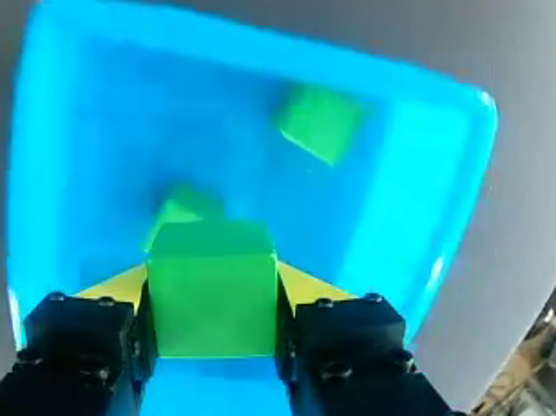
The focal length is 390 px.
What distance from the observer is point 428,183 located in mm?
159

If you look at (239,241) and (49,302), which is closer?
(49,302)

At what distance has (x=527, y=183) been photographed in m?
0.236

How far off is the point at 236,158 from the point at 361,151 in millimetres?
64

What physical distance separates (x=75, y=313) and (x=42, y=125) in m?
0.074

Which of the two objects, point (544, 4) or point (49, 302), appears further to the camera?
point (544, 4)

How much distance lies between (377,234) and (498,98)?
0.380 feet

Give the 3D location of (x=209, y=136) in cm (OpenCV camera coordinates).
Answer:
(-3.2, -3.4, 17.7)

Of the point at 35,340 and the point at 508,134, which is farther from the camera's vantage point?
the point at 508,134

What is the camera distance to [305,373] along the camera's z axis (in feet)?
0.250

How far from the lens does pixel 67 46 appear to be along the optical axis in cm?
10.9

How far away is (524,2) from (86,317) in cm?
27.4

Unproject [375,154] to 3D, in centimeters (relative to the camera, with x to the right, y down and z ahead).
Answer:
(5.1, -2.6, 19.5)

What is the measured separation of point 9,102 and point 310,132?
0.152m

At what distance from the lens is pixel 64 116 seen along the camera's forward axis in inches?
5.21

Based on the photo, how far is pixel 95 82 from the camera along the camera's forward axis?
0.496 ft

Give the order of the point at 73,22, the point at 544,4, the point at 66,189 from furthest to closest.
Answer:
the point at 544,4, the point at 66,189, the point at 73,22

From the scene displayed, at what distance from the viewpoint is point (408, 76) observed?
0.374 ft

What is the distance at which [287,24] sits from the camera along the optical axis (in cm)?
16.6

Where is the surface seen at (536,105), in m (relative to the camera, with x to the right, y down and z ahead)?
(0.180, -0.058, 0.213)

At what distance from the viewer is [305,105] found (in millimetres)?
148

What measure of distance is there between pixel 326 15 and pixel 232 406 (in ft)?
0.782

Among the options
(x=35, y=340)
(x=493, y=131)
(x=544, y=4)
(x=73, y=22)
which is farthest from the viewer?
(x=544, y=4)
